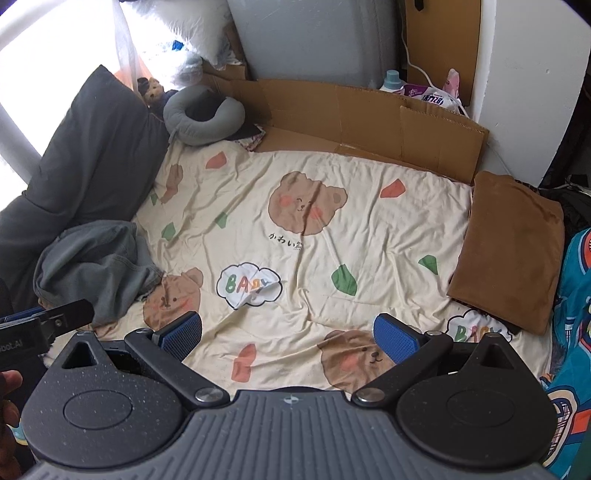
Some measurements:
- the grey U-shaped neck pillow near (203, 115) camera range: 35.1 inches.
- pixel (343, 64) camera depth: 26.7 inches.
- camera depth of the small teddy bear near (153, 89): 32.8 inches.
- more distant: the brown garment near (506, 255) or pixel (232, 194): Pixel (232, 194).
